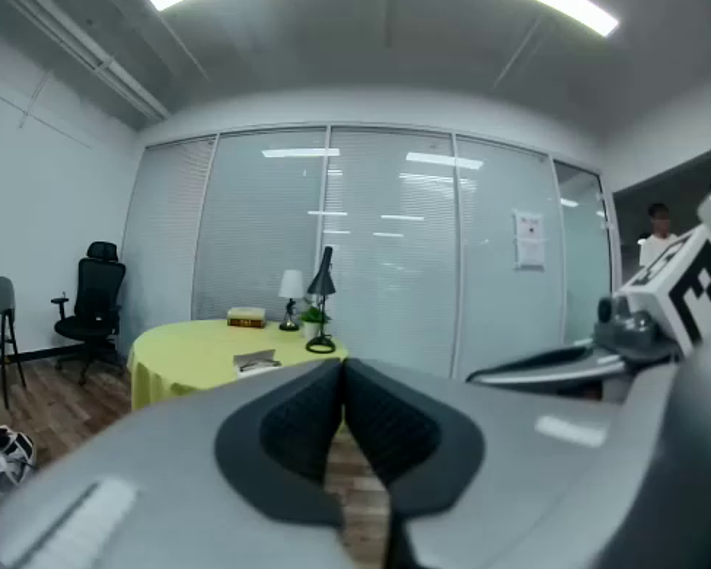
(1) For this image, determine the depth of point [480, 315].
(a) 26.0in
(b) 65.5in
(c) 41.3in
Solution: (b) 65.5in
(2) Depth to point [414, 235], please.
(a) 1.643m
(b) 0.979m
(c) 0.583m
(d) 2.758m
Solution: (a) 1.643m
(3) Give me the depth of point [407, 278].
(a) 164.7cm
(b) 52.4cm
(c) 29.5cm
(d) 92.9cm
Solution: (a) 164.7cm
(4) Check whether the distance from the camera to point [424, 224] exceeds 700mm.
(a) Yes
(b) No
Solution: (a) Yes
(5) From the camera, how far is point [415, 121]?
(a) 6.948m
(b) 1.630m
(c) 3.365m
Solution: (b) 1.630m
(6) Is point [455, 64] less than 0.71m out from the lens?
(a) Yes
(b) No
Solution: (b) No
